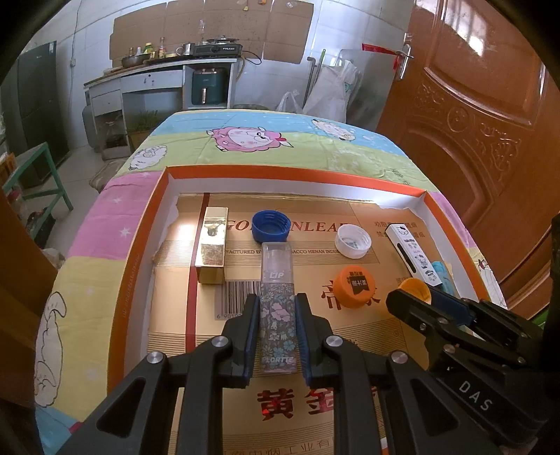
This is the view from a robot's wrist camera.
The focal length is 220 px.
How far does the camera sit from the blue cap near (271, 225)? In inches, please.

Looks like 6.7in.

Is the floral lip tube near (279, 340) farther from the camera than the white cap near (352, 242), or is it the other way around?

The white cap.

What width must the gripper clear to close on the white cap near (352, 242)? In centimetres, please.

Something like 2.9cm.

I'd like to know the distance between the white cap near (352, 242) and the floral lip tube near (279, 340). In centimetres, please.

About 10.2cm, straight-line.

